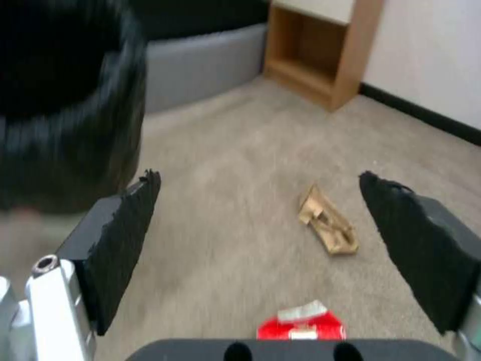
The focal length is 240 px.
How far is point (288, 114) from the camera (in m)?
0.986
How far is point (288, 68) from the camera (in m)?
1.179
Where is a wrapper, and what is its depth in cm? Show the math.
Position in the image: (301, 326)
Edge pixels: (267, 320), (339, 320)
Apparent size = 339 − 267 = 72 px
Real size ≈ 12.3 cm
Distance from the camera = focal length × real size ÷ apparent size = 240 × 12.3 ÷ 72 = 41.0 cm
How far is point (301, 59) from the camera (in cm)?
128.9
